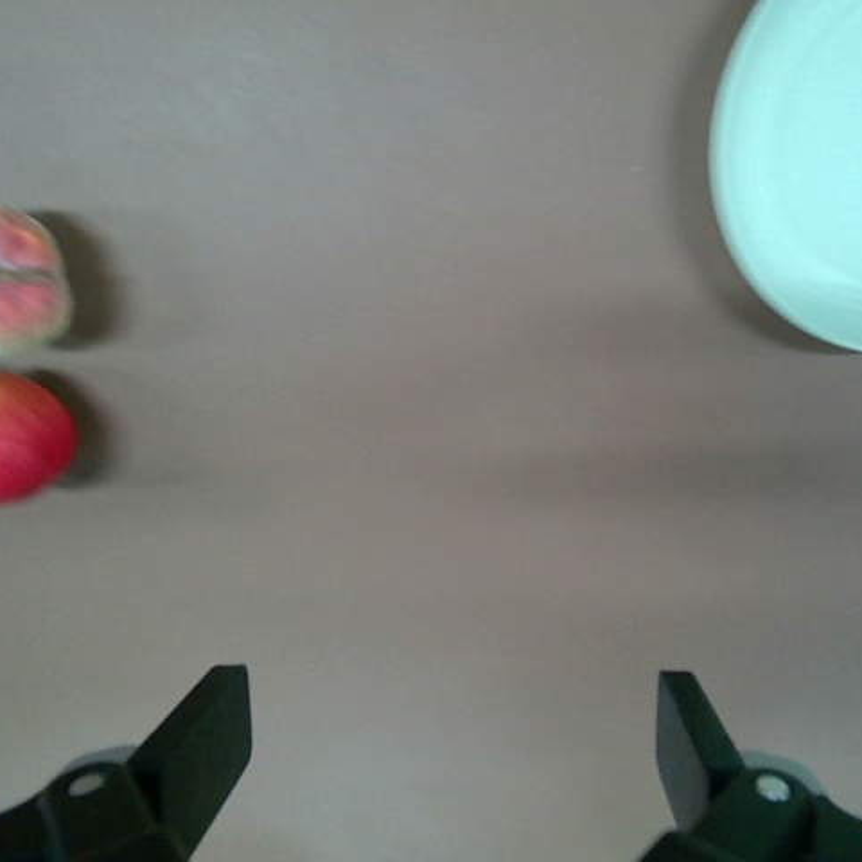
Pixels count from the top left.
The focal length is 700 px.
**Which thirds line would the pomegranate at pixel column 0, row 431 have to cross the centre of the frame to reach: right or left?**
right

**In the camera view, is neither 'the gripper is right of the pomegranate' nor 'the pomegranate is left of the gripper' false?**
yes

